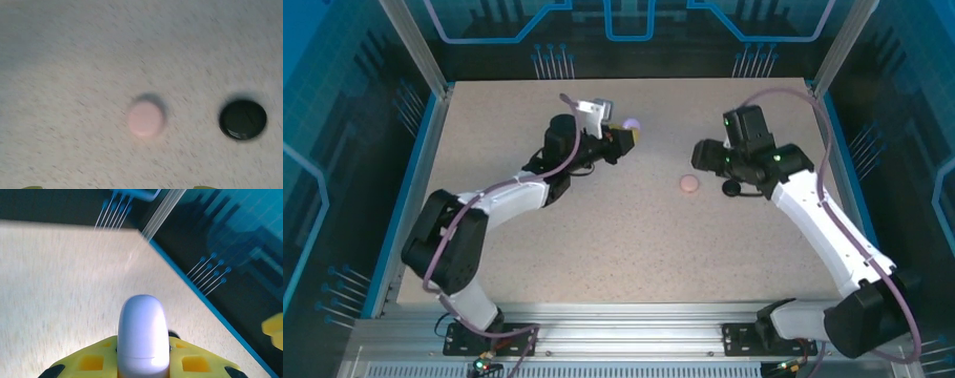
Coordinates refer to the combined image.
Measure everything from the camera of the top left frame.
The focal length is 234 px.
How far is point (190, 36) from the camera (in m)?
0.306
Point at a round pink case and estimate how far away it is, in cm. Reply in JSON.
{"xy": [146, 118], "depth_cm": 29.1}
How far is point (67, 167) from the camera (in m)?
0.331
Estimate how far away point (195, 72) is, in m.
0.297
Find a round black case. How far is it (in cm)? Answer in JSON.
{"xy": [243, 119], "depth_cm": 25.4}
